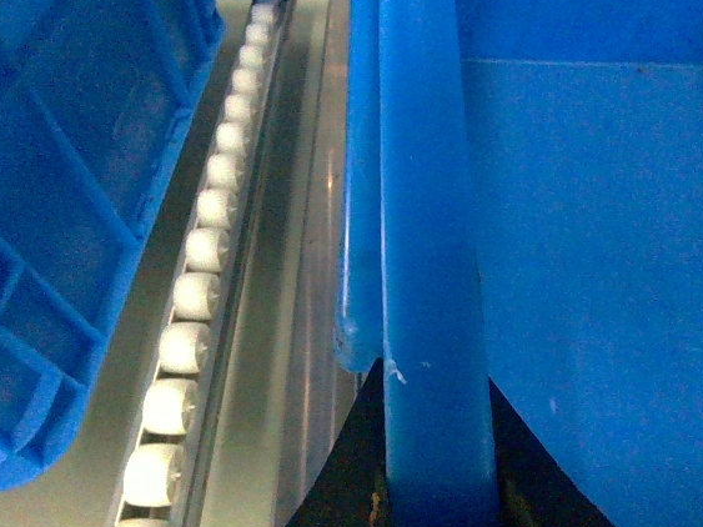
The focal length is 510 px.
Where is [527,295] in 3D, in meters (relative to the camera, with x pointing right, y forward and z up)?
(0.086, 0.243, -0.015)

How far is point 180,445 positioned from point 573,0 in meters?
0.318

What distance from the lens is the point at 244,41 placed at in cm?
51.2

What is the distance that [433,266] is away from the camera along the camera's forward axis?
0.076 meters

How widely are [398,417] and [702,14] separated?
0.301m

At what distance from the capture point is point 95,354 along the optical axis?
0.291 m

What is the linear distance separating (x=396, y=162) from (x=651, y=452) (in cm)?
20.6

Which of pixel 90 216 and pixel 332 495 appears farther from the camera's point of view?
pixel 90 216

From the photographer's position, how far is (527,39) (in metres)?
0.278

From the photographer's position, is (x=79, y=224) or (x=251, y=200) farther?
(x=251, y=200)

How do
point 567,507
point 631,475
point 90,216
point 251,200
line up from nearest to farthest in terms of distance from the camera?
point 567,507, point 631,475, point 90,216, point 251,200

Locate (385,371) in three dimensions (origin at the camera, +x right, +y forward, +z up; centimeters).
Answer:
(0.5, 7.2, -1.5)

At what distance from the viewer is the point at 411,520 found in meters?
0.066

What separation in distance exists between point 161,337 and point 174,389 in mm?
36

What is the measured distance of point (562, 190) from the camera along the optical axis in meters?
0.264

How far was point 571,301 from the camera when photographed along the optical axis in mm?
241

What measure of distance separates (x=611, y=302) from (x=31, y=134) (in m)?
0.285

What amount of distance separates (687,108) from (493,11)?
0.420ft

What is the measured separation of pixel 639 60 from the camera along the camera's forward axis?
0.951 ft

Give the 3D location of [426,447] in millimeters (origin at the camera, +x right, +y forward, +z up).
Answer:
(10, 68, -25)

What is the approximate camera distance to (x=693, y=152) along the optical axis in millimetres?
270

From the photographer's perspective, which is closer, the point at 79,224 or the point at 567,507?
the point at 567,507

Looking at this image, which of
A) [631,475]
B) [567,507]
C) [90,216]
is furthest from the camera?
[90,216]
